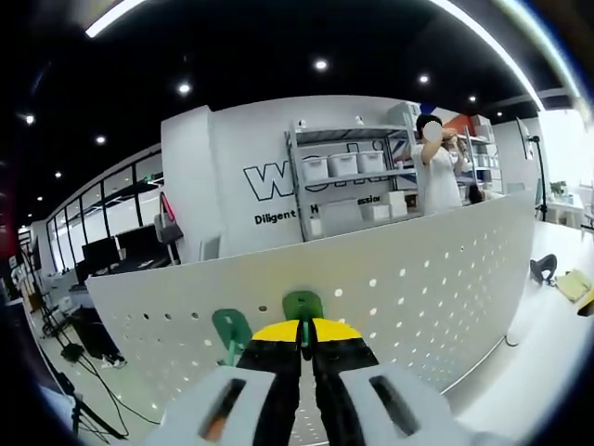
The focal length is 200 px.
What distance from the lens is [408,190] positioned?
2623mm

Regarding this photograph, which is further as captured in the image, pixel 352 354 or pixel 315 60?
pixel 315 60

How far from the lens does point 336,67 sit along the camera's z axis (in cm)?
202.6

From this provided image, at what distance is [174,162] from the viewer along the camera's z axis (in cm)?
200.0

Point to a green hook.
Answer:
[303, 306]

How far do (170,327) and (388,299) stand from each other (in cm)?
17.3

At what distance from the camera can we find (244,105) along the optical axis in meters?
2.28

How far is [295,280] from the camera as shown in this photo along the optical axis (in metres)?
0.12

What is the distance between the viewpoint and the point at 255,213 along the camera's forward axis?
8.227 feet

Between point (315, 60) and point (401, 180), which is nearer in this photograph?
point (315, 60)

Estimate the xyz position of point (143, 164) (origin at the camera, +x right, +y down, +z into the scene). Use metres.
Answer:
(-2.868, -1.133, 2.554)

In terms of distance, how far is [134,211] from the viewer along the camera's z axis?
8.595ft

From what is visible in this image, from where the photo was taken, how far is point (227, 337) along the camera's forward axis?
4.75 inches

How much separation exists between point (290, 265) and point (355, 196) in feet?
8.67

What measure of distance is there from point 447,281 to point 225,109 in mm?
2971

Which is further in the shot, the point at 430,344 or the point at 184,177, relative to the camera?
the point at 184,177

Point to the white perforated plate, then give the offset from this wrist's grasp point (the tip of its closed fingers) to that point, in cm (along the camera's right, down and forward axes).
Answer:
(418, 279), offset (9.6, -0.9, 1.0)

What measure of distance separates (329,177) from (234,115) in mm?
1590

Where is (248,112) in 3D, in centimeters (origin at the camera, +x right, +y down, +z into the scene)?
(-74.0, -158.0, 230.7)
